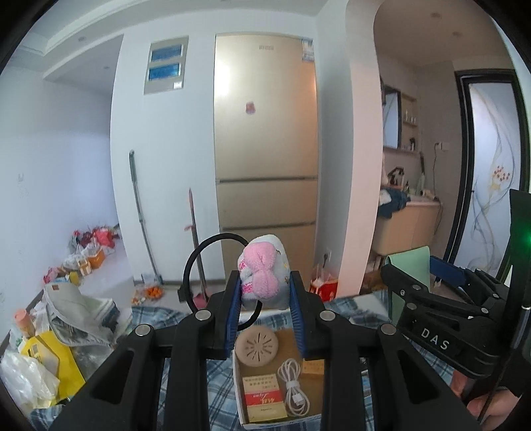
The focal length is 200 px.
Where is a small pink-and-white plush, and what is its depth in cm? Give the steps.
Pixel: (262, 262)
Opposite edges: (239, 272), (289, 272)
Size in pixels = 289 − 239 = 50 px
True size ≈ 2.8 cm
Distance from the camera = focal length × true size / size in pixels = 200 × 2.8 / 50 = 11.2 cm
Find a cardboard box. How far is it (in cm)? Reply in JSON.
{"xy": [310, 385], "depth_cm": 25.9}
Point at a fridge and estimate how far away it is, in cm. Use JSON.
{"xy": [264, 75], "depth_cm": 80.2}
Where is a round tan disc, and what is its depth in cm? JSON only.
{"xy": [257, 343], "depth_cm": 31.2}
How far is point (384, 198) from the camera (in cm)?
120.7
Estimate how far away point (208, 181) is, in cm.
142.6
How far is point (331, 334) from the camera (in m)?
0.064
